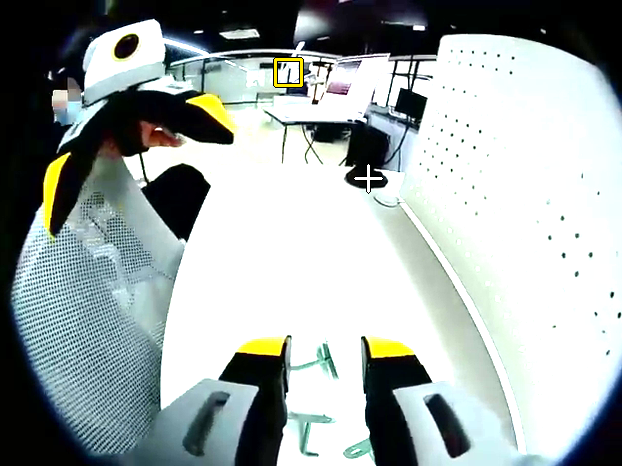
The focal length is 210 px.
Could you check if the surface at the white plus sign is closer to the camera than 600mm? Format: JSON {"value": true}
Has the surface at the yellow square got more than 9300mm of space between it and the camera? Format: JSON {"value": false}
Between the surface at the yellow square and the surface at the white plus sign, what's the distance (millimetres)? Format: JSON {"value_mm": 5612}
